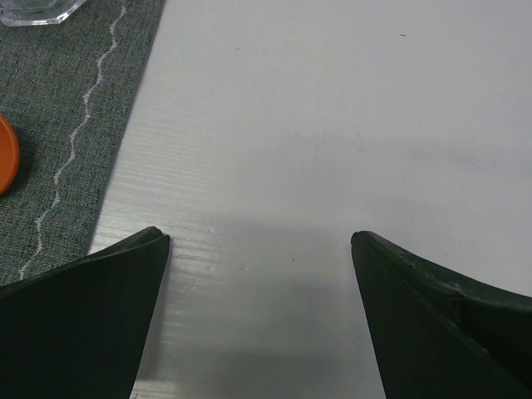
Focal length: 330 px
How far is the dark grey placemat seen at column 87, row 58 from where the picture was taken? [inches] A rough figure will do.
roughly 7 inches
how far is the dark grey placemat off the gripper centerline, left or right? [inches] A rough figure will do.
left 4 inches
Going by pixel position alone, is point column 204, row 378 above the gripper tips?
no
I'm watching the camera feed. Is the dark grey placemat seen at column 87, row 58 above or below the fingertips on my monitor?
above
